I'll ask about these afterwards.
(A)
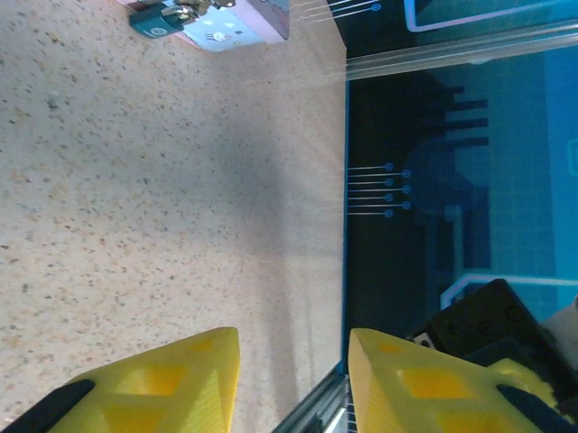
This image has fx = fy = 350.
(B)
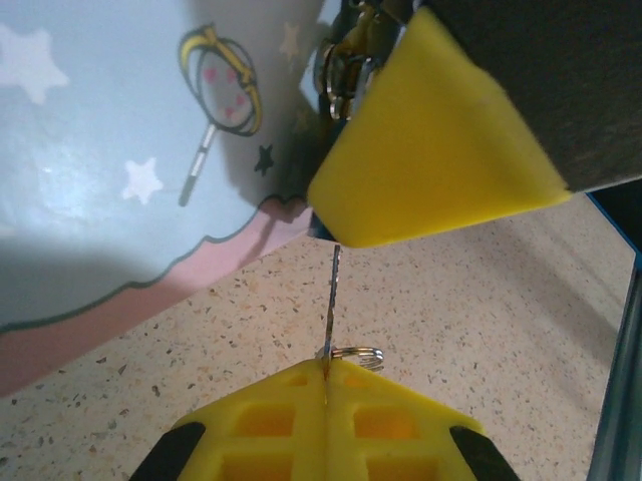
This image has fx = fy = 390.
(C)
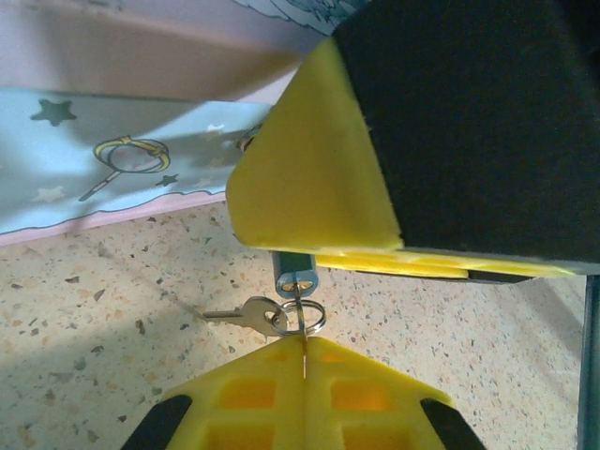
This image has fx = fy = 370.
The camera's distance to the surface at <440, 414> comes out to six centimetres.
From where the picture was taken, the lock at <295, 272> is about nine centimetres away.
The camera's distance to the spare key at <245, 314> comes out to eleven centimetres.
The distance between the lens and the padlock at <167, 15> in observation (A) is twenty-two centimetres.
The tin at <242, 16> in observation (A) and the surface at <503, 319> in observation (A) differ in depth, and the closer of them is the surface at <503, 319> in observation (A).
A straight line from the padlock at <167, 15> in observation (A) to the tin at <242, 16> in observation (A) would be five centimetres long.
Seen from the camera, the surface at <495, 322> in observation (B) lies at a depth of twenty-eight centimetres.
